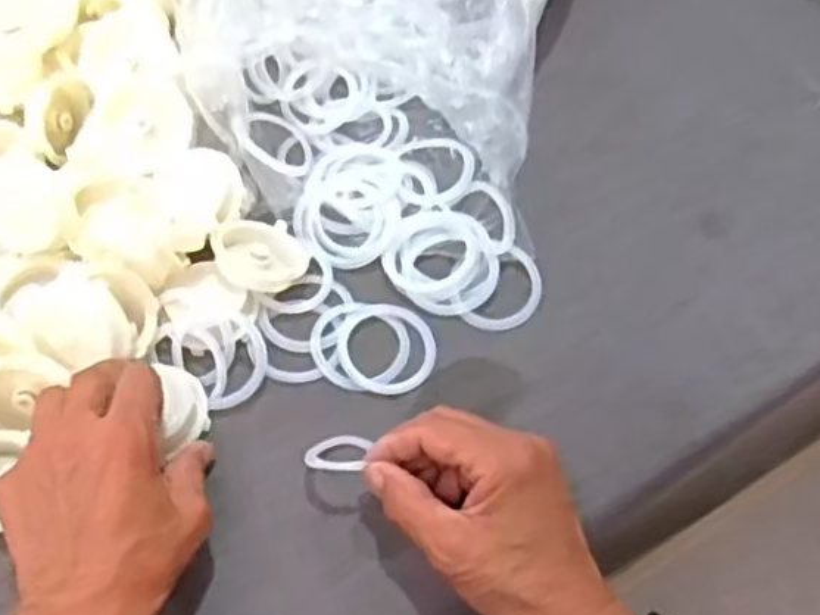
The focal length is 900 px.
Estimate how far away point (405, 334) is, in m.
0.52
